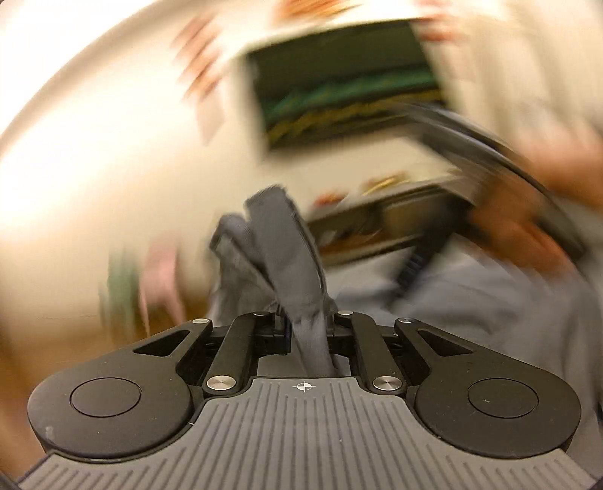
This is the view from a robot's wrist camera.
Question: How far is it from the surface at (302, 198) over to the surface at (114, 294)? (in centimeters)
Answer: I'd say 160.2 cm.

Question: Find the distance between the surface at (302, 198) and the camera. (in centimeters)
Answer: That's 189.9 cm.

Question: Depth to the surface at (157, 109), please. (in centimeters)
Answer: The camera is 172.9 cm from the surface at (157, 109).

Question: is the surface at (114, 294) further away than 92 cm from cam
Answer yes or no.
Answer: yes

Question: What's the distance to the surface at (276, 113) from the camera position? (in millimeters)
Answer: 1694 mm, roughly.

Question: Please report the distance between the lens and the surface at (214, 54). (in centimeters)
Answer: I'd say 165.2 cm.

